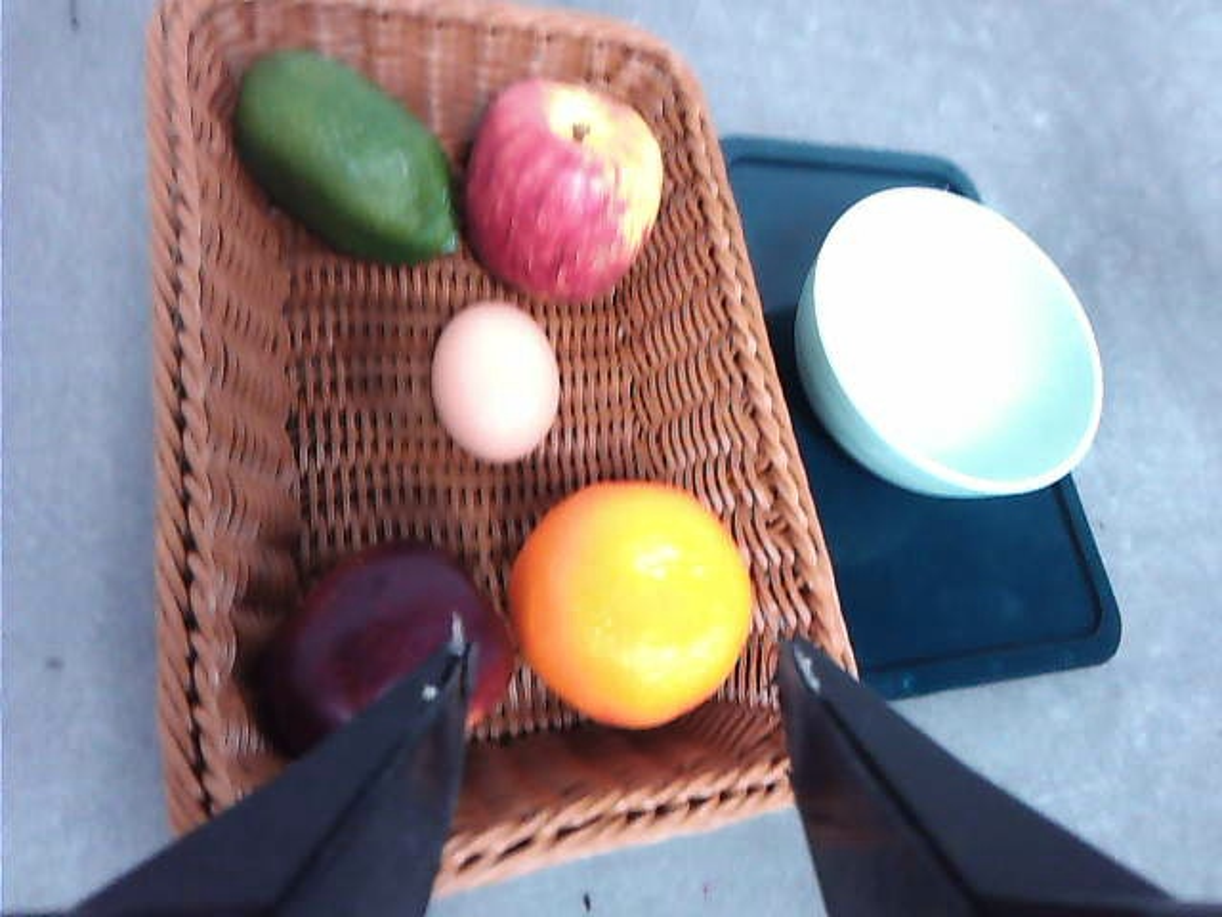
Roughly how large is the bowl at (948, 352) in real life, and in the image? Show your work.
Actual span ~ 13.9 cm
Edges: (808, 279), (1096, 423)
Span in pixels = sqrt((1096 - 808)**2 + (423 - 279)**2) = 322 px
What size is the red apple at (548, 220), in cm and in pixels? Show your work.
Actual span ~ 7.6 cm
Edges: (522, 289), (598, 93)
Span in pixels = sqrt((598 - 522)**2 + (289 - 93)**2) = 210 px
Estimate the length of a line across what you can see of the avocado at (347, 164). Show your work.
Actual span ~ 5.3 cm
Edges: (304, 225), (394, 101)
Span in pixels = sqrt((394 - 304)**2 + (225 - 101)**2) = 153 px
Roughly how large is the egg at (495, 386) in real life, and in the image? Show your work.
Actual span ~ 5.6 cm
Edges: (495, 302), (495, 461)
Span in pixels = 461 - 302 = 159 px
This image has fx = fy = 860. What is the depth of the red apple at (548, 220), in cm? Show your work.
Distance from the camera = focal length * actual span / span in pixels = 860 * 7.6 / 210 = 31.1 cm
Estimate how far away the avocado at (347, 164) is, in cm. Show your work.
Distance from the camera = focal length * actual span / span in pixels = 860 * 5.3 / 153 = 29.8 cm
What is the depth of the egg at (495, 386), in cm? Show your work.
Distance from the camera = focal length * actual span / span in pixels = 860 * 5.6 / 159 = 30.3 cm
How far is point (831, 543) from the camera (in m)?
0.369
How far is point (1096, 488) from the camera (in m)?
0.439
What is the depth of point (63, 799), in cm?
25.2
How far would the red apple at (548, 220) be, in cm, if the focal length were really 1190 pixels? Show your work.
Distance from the camera = focal length * actual span / span in pixels = 1190 * 7.6 / 210 = 43.1 cm
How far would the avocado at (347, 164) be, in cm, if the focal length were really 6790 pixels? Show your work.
Distance from the camera = focal length * actual span / span in pixels = 6790 * 5.3 / 153 = 235.2 cm
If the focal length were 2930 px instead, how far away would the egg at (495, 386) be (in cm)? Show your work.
Distance from the camera = focal length * actual span / span in pixels = 2930 * 5.6 / 159 = 103.2 cm
